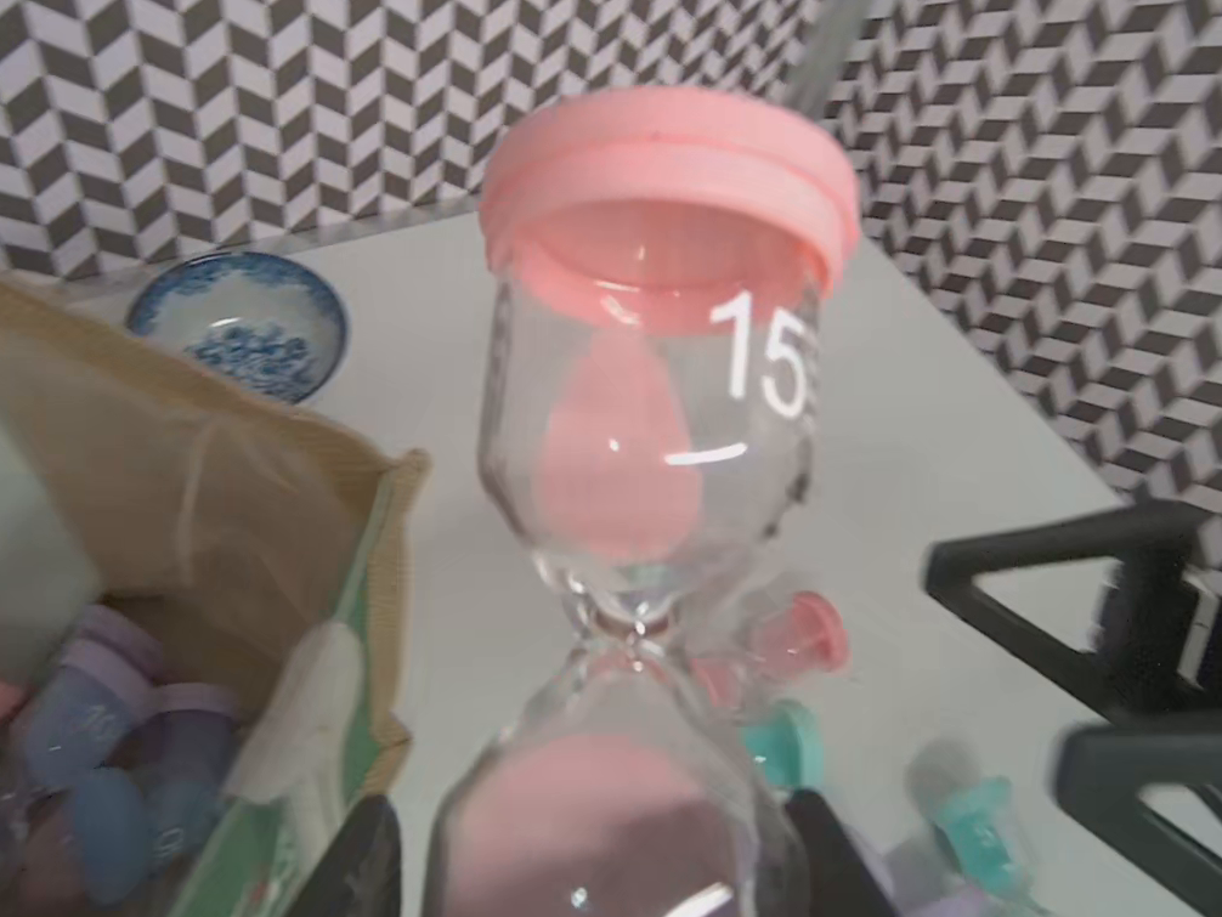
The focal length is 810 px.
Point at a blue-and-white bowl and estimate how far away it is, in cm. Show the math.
Location: (243, 311)
Opposite edges: (163, 273), (341, 358)
Span in pixels = sqrt((341 - 163)**2 + (358 - 273)**2) = 197 px
True span ~ 12.5 cm
Distance = focal length * true span / span in pixels = 810 * 12.5 / 197 = 51.4 cm
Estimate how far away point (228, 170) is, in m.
0.58
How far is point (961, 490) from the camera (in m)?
0.58
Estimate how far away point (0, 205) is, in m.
0.52
